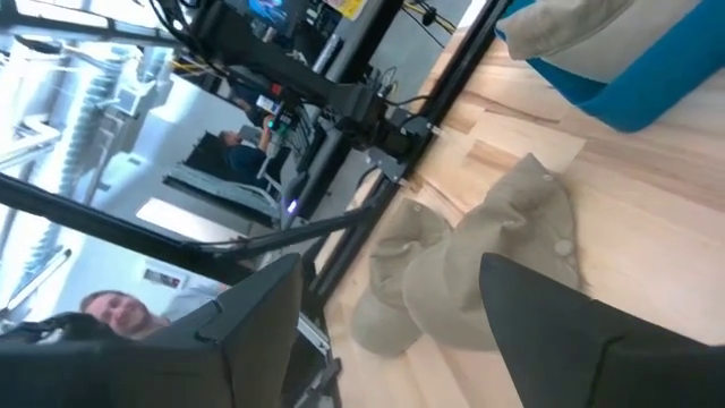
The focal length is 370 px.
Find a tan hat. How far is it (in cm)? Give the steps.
Location: (386, 332)
Endpoints: (378, 354), (421, 205)
Apparent span = √((421 - 378)² + (354 - 205)²) = 155 px
True span ≈ 21.5 cm
Distance from the camera = focal length · true span / apparent span = 370 · 21.5 / 155 = 51.3 cm
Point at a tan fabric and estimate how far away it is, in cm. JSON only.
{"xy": [590, 35], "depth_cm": 32.3}
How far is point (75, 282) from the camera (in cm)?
444.9
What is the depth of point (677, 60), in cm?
27.6
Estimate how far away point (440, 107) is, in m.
0.653
